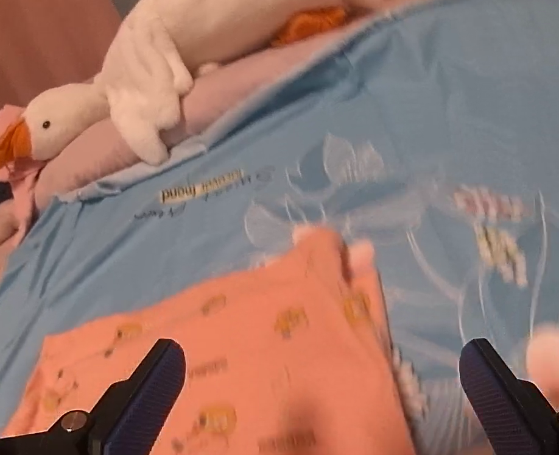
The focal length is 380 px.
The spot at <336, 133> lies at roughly 40.9cm from the camera.
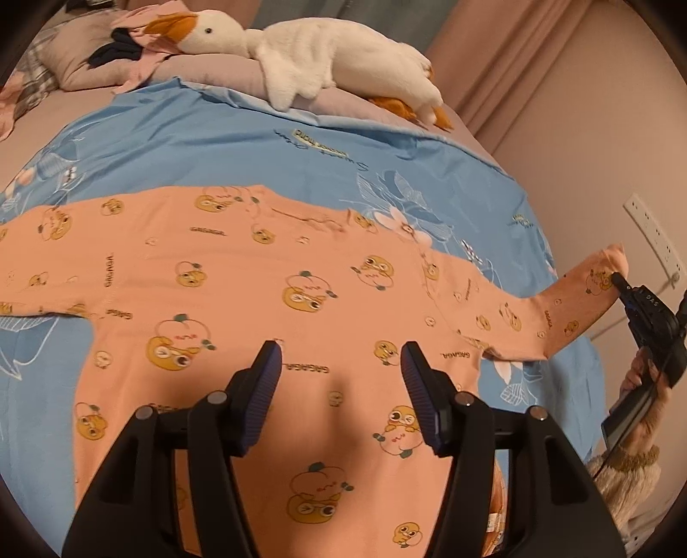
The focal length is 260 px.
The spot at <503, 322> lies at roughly 32.5cm from the camera.
